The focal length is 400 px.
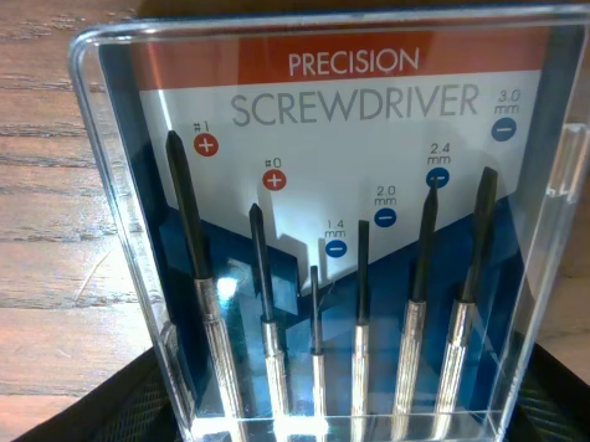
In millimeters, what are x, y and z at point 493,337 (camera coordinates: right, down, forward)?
(36, 21, 71)

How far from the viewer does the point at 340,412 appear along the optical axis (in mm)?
80

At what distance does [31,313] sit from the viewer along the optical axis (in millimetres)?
96

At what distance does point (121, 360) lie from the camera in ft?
0.336

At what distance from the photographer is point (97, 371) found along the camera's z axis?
0.344 feet

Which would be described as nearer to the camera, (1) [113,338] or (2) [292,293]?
(2) [292,293]

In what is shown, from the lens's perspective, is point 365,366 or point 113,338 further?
point 113,338

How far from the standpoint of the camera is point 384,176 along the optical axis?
6.0 cm

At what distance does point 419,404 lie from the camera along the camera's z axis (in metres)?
0.078

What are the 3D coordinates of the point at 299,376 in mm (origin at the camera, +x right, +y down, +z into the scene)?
(1, 29, 76)

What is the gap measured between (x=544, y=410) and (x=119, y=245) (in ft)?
0.269

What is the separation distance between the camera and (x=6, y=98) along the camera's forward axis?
71 mm

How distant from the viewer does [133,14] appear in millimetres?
64

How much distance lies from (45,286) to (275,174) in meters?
0.064

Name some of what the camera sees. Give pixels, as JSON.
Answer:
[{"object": "clear screwdriver case", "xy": [343, 220]}]

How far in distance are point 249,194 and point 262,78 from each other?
1.7cm

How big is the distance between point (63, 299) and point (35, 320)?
0.036ft
